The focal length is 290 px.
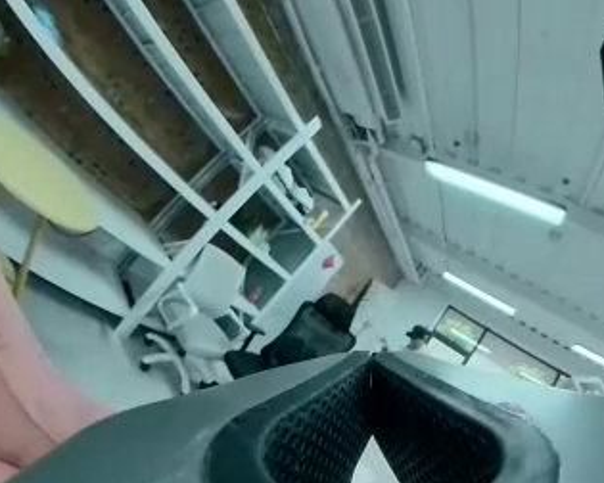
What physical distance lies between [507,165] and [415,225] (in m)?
2.485

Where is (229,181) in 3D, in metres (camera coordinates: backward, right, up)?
(-2.510, -0.638, 0.512)

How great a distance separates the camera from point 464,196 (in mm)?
2888

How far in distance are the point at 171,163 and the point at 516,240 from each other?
11.676 feet

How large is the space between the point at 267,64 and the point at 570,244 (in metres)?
3.091

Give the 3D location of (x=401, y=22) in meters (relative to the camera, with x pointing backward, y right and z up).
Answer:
(-1.722, 0.679, 1.638)

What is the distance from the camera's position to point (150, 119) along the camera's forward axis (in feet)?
6.384

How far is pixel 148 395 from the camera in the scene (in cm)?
157.5

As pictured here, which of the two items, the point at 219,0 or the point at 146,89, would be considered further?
the point at 146,89

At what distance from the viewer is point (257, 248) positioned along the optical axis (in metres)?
2.341

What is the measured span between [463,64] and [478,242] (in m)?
2.579

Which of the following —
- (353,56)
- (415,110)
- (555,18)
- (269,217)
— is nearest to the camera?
(555,18)

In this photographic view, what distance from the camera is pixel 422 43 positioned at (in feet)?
5.725

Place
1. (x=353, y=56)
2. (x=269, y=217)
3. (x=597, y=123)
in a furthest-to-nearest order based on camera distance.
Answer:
(x=269, y=217) > (x=353, y=56) > (x=597, y=123)

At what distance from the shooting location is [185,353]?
201.3cm

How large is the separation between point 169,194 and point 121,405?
1.534 metres

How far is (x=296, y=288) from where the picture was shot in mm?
2827

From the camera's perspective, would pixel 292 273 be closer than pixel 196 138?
No

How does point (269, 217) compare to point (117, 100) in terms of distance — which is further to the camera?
point (269, 217)

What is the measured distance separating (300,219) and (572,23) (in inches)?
90.34

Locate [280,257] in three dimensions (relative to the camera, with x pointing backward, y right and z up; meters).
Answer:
(-2.865, -0.205, -0.159)

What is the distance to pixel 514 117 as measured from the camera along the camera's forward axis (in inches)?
64.73

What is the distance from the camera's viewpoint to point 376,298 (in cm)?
496.5
